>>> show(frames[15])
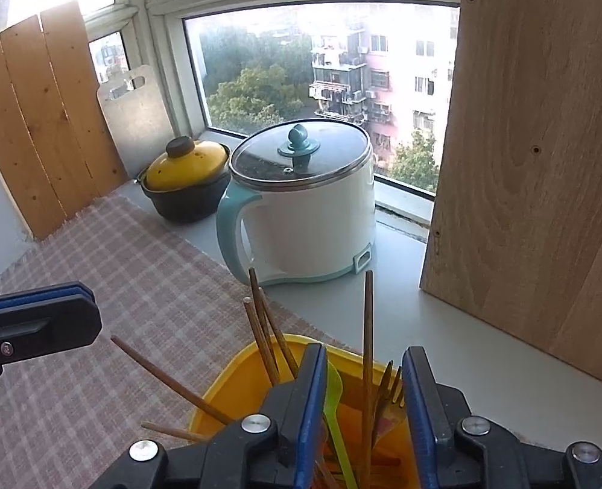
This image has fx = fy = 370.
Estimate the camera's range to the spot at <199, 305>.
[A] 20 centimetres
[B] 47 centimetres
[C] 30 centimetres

B

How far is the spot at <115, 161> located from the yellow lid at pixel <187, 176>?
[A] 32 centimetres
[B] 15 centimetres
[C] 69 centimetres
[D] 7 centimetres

A

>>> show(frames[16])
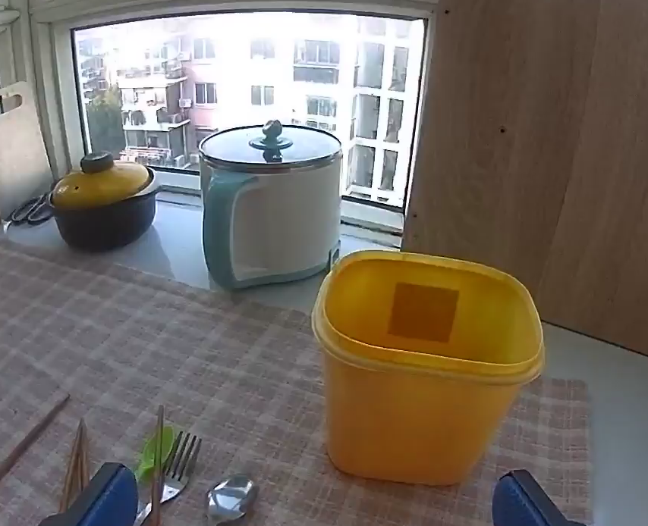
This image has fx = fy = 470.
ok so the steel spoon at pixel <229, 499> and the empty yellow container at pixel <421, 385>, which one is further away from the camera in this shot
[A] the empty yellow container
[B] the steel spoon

B

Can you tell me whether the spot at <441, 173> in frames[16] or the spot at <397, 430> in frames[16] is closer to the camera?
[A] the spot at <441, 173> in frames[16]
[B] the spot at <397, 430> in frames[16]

B

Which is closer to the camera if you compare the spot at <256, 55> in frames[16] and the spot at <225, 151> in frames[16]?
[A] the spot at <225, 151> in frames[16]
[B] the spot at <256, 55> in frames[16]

A

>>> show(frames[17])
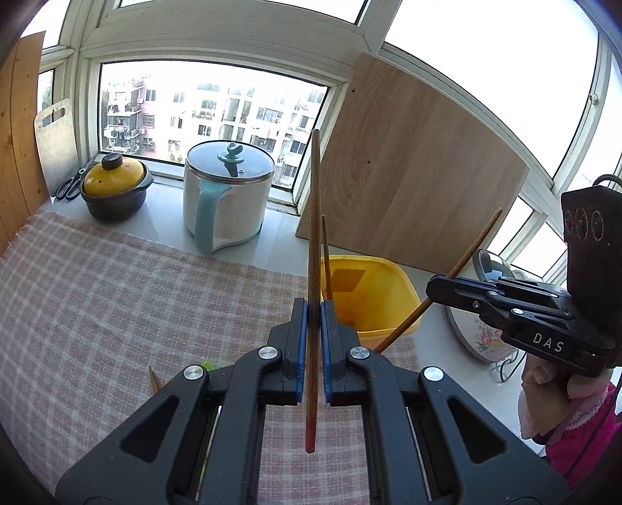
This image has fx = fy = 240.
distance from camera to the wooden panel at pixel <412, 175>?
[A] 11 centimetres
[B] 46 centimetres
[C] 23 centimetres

B

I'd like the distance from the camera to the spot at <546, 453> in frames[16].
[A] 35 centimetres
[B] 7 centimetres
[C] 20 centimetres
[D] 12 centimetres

A

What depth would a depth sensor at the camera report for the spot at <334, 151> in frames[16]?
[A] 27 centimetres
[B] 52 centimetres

B

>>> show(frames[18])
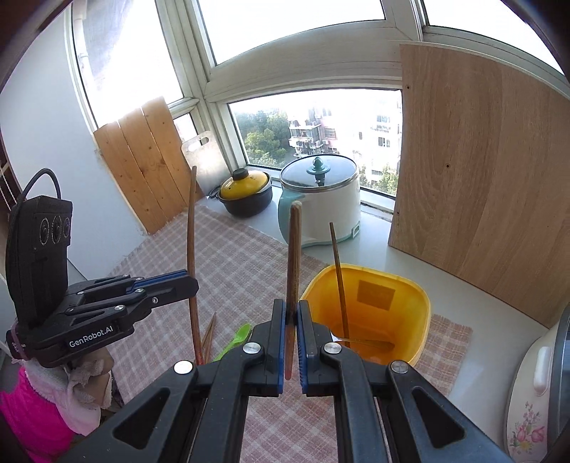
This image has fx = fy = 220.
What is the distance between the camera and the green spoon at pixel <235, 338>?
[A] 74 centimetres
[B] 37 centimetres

B

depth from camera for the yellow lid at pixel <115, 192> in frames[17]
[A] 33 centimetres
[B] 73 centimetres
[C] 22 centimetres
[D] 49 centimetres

A

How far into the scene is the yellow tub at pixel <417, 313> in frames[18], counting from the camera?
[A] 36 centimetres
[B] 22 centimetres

B

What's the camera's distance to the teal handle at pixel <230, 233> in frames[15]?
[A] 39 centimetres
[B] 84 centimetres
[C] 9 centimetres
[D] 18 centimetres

A

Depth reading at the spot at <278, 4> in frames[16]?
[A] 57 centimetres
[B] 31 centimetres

A

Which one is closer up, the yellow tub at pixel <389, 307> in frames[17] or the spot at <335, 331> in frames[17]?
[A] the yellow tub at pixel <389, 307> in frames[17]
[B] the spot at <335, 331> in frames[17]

B

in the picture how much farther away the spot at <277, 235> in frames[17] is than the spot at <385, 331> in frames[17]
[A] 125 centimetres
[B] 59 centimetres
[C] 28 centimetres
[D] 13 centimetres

C

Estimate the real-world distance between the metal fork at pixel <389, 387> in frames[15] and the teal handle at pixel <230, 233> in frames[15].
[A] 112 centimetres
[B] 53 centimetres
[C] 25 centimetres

C

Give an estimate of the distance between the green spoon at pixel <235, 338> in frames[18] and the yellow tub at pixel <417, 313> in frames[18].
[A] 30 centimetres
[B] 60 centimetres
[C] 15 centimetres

A

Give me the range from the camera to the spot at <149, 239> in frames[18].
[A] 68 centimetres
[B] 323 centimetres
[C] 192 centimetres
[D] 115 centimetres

A

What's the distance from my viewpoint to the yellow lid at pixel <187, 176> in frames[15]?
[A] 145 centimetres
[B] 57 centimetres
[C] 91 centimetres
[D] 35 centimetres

B

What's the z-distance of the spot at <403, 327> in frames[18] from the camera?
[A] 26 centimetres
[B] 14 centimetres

A

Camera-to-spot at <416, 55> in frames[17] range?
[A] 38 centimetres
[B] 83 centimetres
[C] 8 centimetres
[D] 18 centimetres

A

